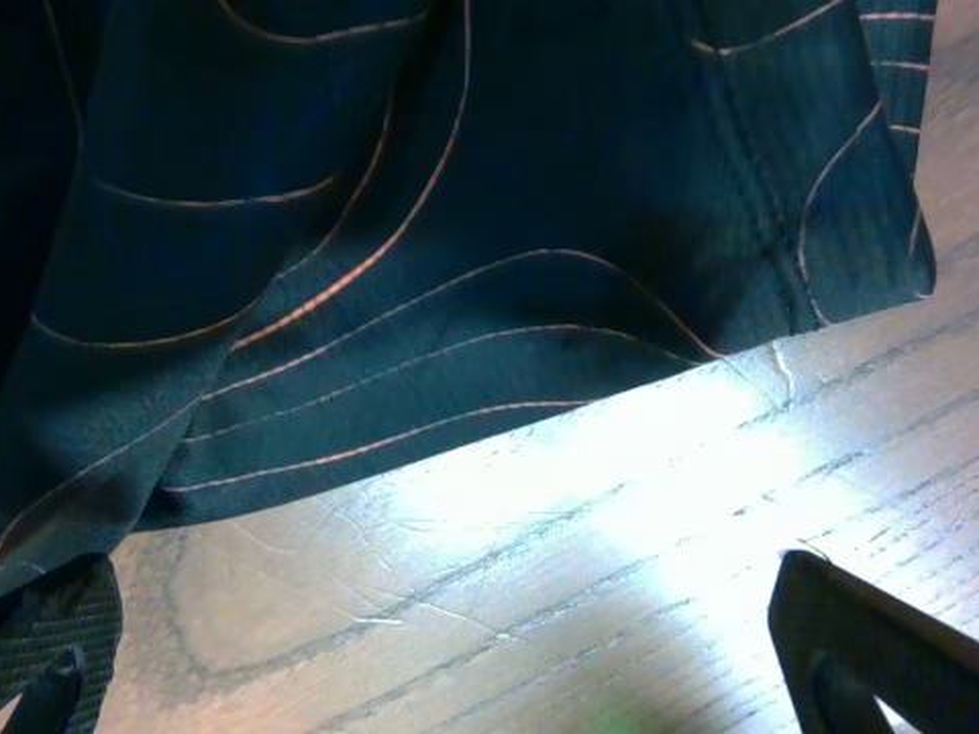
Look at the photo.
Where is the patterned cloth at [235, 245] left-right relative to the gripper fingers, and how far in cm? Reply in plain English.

2.5cm left to line up with the patterned cloth at [235, 245].

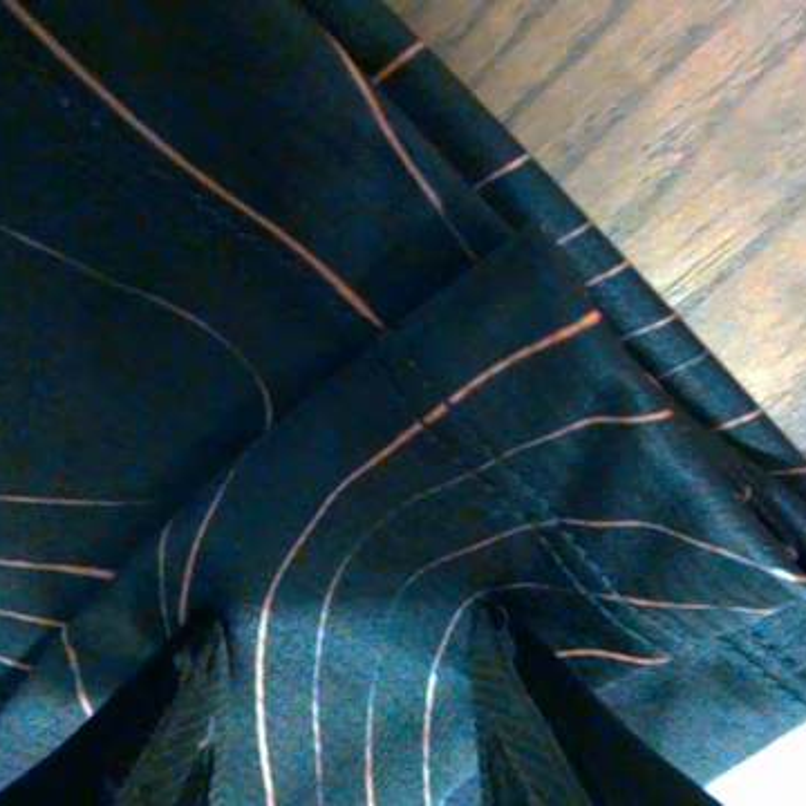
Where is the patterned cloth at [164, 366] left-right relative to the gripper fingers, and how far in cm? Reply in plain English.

2.2cm left to line up with the patterned cloth at [164, 366].

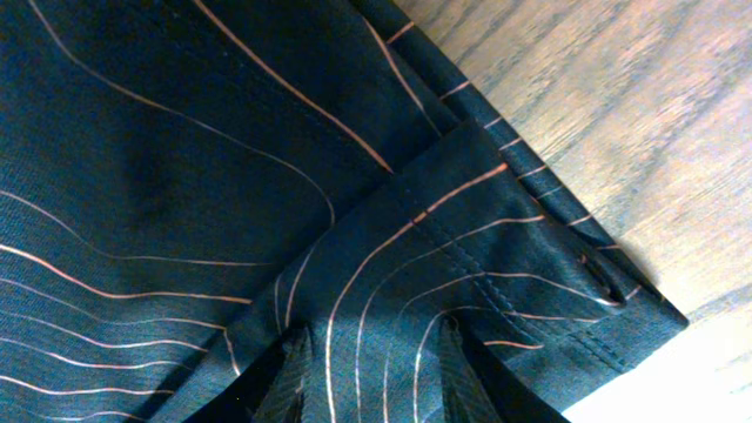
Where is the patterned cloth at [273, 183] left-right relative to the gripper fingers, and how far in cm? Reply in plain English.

2.2cm left to line up with the patterned cloth at [273, 183].

